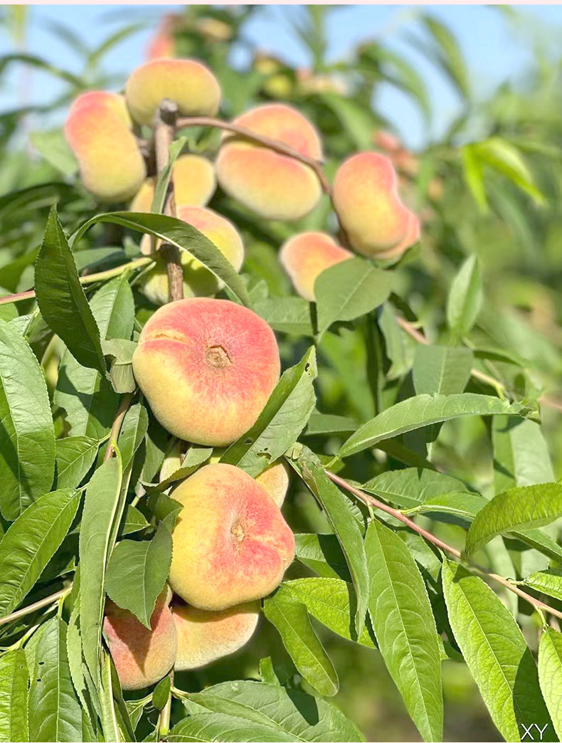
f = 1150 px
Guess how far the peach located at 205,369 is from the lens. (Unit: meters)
0.539 meters

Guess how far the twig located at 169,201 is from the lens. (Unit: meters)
0.635 meters

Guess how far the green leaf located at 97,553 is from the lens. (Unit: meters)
0.486 meters

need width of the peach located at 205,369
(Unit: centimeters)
7.1 centimeters

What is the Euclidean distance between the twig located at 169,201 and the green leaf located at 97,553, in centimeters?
22.7 centimeters

